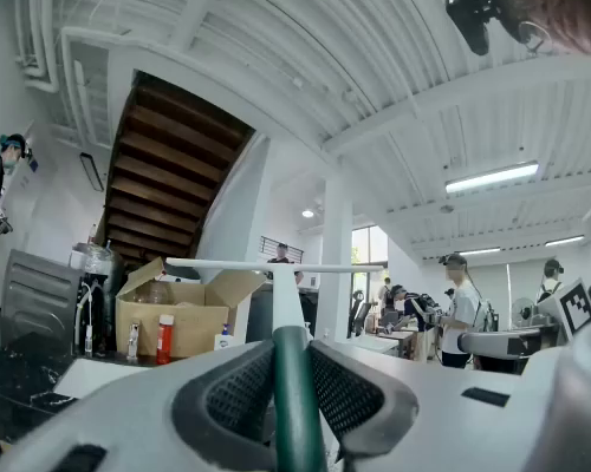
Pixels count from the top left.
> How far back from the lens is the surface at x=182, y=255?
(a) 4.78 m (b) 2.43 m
(b)
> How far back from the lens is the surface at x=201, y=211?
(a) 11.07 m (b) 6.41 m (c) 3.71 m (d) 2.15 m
(d)
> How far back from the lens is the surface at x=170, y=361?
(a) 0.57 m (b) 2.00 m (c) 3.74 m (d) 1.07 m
(a)
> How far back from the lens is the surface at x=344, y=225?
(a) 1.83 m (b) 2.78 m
(a)
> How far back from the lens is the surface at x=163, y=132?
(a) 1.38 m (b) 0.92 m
(a)
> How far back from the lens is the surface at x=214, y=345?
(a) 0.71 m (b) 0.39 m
(a)
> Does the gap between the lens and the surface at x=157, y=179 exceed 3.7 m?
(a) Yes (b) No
(b)
